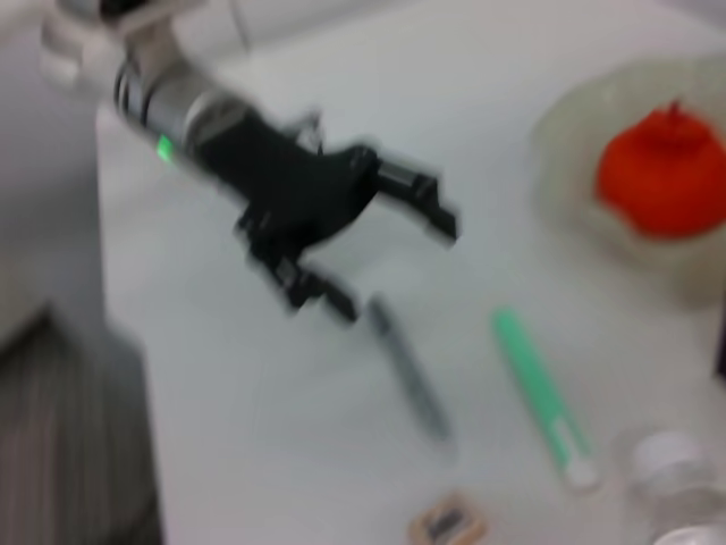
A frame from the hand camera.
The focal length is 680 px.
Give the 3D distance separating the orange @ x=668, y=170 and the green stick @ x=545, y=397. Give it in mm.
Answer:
Approx. 168 mm
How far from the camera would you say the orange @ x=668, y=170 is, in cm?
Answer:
Approx. 43.5 cm
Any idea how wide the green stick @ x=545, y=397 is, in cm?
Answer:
Approx. 1.8 cm
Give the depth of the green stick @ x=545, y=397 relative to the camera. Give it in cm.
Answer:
Approx. 38.6 cm
